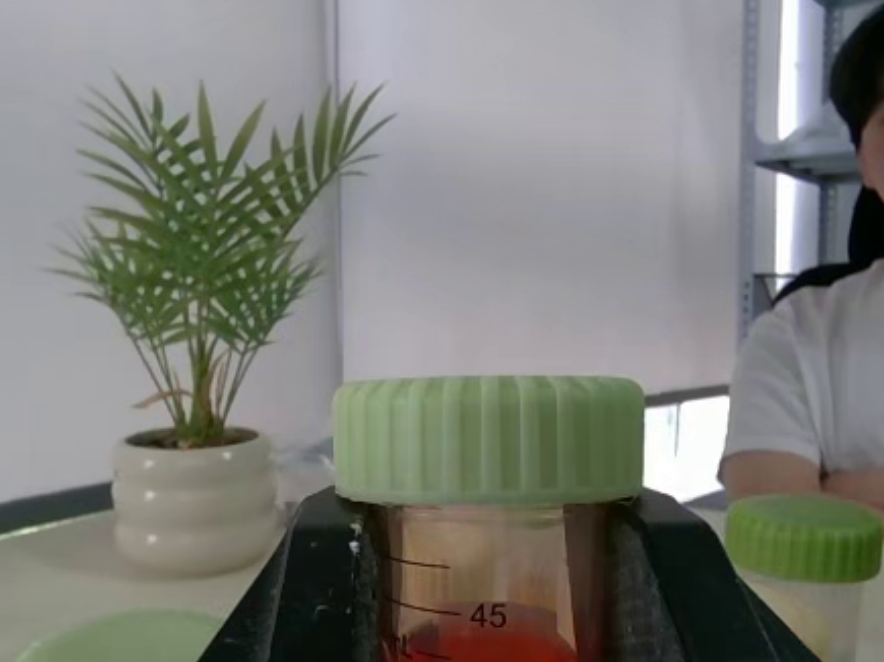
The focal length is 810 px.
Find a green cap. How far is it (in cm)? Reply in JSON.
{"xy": [462, 437], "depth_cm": 7.4}
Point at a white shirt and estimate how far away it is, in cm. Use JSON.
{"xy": [854, 380], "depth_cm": 82.8}
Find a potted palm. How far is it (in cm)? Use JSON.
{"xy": [194, 258], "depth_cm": 44.9}
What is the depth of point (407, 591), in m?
0.083
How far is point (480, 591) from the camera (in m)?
0.080
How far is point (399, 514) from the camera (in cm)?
8.1
